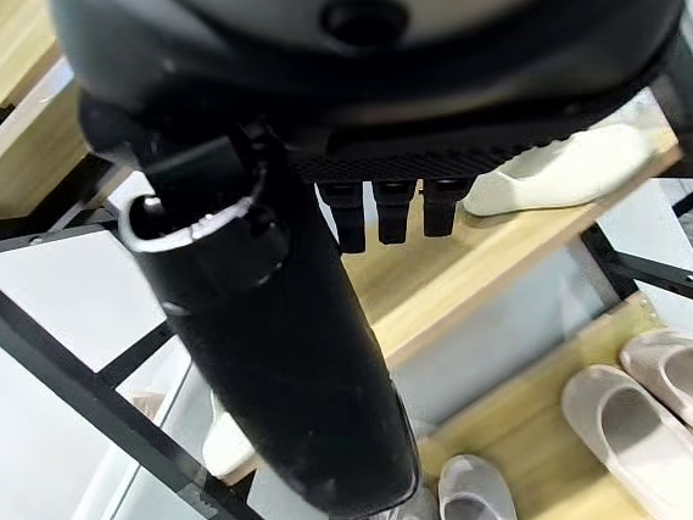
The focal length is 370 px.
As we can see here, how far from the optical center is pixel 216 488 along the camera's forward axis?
354mm

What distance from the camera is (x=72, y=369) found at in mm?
349

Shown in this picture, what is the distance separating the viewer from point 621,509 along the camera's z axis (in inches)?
16.82

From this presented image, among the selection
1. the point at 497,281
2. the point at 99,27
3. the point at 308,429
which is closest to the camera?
the point at 99,27

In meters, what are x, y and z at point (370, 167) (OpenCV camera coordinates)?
(0.004, -0.017, 0.069)

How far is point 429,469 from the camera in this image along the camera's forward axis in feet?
1.975

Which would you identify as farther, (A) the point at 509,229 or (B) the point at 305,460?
(A) the point at 509,229

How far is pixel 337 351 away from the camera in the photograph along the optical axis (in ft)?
0.232

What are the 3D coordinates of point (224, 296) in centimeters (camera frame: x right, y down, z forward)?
(-1.9, 0.6, 5.9)

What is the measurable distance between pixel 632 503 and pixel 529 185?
402 millimetres

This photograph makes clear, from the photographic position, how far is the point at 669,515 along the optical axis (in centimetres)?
36.5

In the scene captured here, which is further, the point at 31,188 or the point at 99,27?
the point at 31,188

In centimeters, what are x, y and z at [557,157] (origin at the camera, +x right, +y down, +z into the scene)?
(19.9, -9.6, 35.7)

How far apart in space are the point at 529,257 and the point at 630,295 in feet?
1.280

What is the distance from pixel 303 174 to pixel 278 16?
1.09 inches

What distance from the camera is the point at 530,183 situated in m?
0.366

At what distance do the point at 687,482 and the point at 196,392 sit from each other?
755mm

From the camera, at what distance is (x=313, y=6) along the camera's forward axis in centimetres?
4.3

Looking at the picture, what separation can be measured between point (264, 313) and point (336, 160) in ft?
0.095

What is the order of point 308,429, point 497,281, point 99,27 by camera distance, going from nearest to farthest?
point 99,27
point 308,429
point 497,281

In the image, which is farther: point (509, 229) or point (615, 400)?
point (615, 400)

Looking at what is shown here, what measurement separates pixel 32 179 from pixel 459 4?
1.610 ft

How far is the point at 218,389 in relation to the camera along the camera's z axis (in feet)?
0.227
